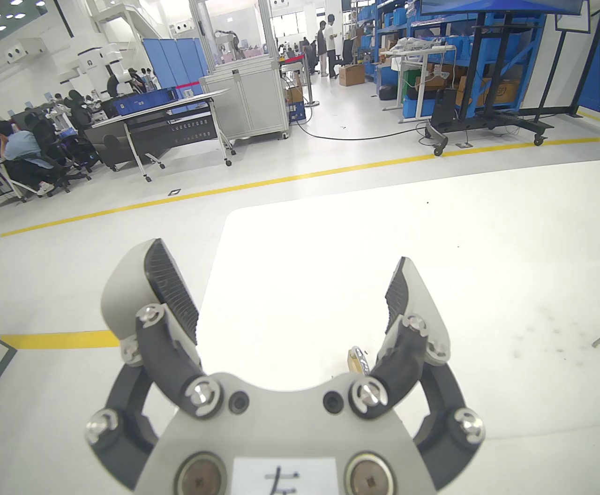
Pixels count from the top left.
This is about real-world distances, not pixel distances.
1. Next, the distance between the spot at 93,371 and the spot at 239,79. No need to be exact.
3.35m
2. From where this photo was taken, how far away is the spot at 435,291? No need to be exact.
0.30m
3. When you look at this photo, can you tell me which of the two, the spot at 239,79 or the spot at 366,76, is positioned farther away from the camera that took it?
the spot at 366,76
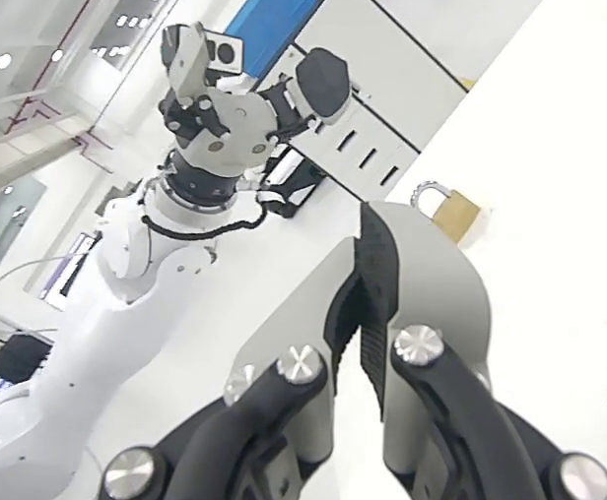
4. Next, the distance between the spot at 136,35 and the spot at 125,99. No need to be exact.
0.75m
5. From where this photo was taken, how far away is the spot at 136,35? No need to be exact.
5.10m
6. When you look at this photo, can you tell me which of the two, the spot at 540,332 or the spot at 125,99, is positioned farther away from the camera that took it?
the spot at 125,99
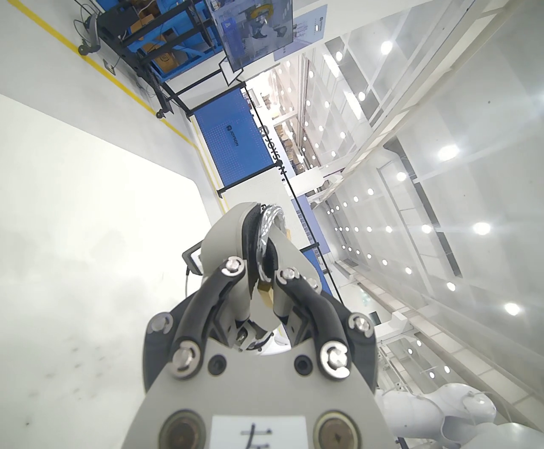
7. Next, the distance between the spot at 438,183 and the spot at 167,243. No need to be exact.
5.24m
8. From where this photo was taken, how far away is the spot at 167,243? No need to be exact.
0.46m
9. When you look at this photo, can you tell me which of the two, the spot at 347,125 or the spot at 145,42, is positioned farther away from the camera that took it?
the spot at 347,125
